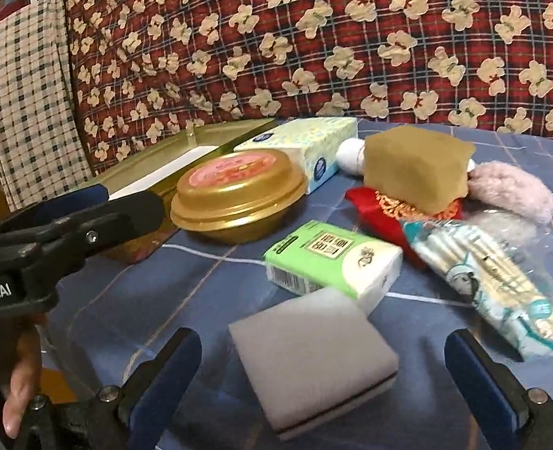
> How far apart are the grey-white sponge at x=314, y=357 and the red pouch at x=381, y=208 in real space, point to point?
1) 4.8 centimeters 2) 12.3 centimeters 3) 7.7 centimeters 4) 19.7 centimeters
2
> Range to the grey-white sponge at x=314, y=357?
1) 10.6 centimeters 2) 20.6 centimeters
1
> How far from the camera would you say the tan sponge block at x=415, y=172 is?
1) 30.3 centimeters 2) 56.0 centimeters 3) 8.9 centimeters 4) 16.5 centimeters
4
